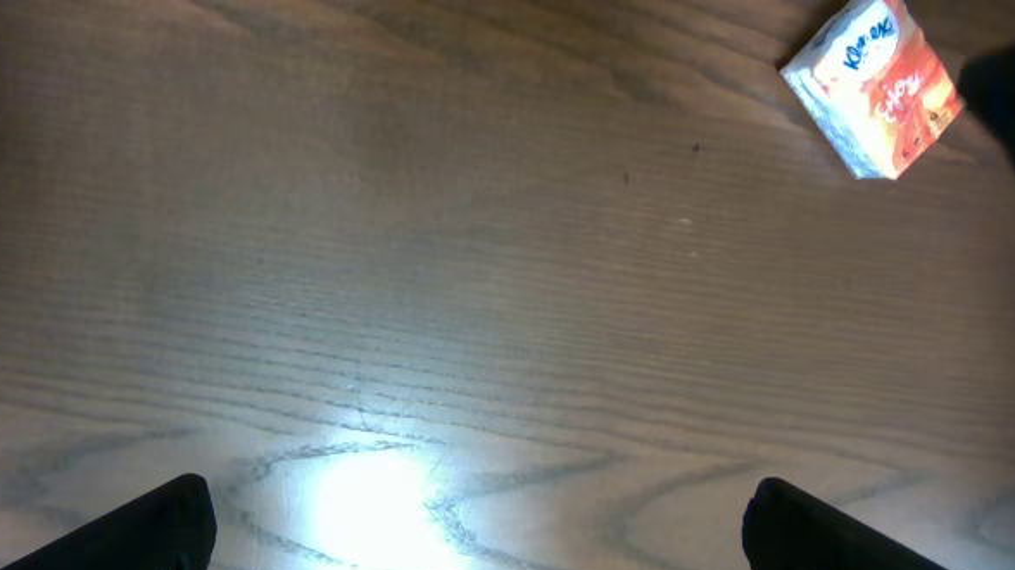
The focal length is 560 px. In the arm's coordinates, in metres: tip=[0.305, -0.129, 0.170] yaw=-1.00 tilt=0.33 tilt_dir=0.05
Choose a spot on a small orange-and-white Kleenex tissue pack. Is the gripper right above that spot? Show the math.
Small orange-and-white Kleenex tissue pack: pixel (869, 78)
Where the gripper would land: (409, 320)
Error right in the picture ≈ 0.203 m
Error up in the picture ≈ 0.113 m
Picture right, in the arm's axes = (cos(yaw), sin(yaw)) = (cos(-1.00), sin(-1.00)) = (0.540, -0.841)
Picture up, in the arm's axes = (-sin(yaw), cos(yaw)) = (0.841, 0.540)
Move = error right × picture right + error up × picture up = 0.203 × (0.540, -0.841) + 0.113 × (0.841, 0.540) = (0.205, -0.110) m
New position = tip + move = (0.305, -0.129) + (0.205, -0.110) = (0.510, -0.239) m
Distance to move = √(0.205² + (-0.110)²) = 0.233 m
Lined up (within 0.02 m)? 0.233 ≥ 0.02, so no
